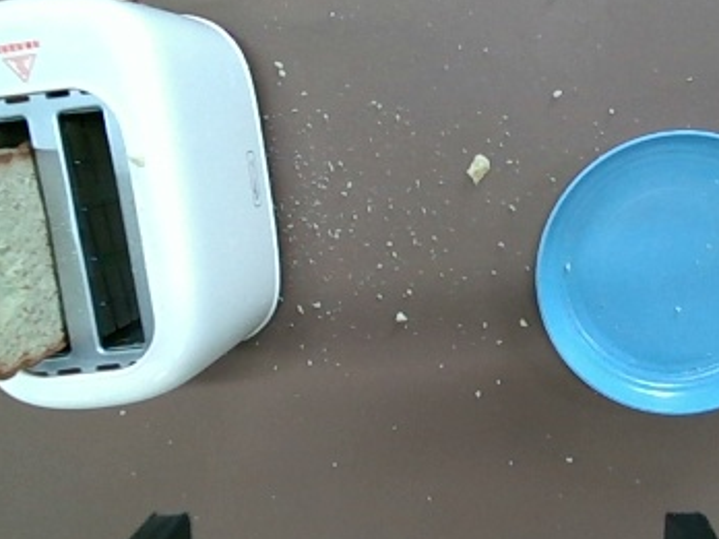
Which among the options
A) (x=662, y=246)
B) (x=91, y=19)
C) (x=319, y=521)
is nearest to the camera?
(x=91, y=19)

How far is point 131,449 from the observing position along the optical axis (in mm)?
645

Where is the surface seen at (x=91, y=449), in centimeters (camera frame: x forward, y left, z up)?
(65.1, 20.0, -13.6)

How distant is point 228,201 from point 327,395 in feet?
0.60

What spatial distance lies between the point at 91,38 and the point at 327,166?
0.641 feet

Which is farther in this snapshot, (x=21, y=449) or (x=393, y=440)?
(x=21, y=449)

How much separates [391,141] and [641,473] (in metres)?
0.30

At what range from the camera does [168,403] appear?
0.63 meters

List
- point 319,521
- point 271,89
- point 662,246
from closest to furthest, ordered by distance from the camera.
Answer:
point 662,246
point 271,89
point 319,521

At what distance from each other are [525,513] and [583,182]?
9.95 inches

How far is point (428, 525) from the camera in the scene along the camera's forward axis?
0.61 metres

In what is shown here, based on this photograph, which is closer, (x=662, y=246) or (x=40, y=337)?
(x=40, y=337)

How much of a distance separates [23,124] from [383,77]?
0.23m

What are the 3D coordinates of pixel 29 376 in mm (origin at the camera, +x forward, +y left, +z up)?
(460, 173, -56)

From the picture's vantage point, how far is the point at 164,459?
642 millimetres

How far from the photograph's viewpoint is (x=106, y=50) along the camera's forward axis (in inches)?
16.63

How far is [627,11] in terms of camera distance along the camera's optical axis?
51.7cm

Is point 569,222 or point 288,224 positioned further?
point 288,224

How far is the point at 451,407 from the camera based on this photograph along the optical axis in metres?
0.59

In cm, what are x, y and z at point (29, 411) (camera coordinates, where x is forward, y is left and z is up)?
(65.5, 24.6, -10.7)

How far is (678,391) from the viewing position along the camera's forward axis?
0.55 metres

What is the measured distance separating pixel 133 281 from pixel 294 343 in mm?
171

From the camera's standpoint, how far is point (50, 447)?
65.7 cm
